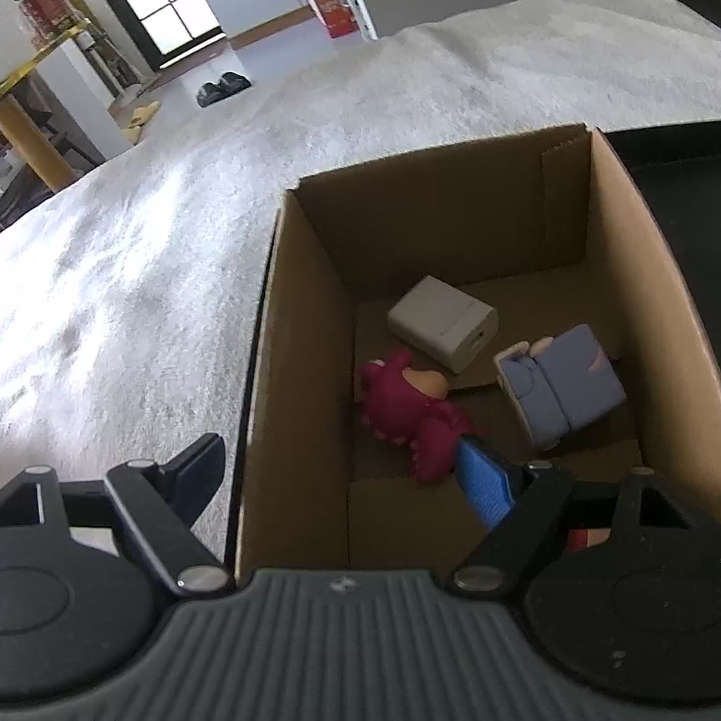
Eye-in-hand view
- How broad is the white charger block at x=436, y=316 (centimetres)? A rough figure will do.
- Approximately 5 centimetres.
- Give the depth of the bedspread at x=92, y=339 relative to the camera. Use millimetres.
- The bedspread at x=92, y=339 sits about 391 millimetres away.
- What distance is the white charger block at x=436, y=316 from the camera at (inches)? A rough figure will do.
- About 9 inches.
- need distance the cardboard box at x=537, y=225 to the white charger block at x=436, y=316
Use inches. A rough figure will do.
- I'd say 3 inches.
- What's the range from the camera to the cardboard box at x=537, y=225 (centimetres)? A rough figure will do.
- 22 centimetres or so.
